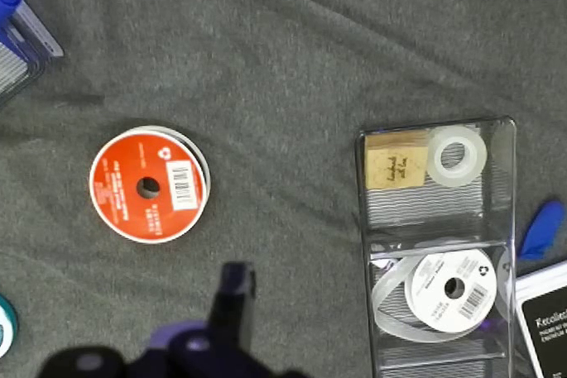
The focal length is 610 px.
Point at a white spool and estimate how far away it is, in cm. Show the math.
Position in the image: (454, 176)
Edge pixels: (457, 126), (457, 187)
Size in pixels = 187 - 126 = 61 px
Physical size ≈ 5.4 cm
Depth = focal length * physical size / size in pixels = 610 * 5.4 / 61 = 54.0 cm
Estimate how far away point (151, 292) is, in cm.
57.8
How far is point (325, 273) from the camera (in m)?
0.575
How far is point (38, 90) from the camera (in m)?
0.509
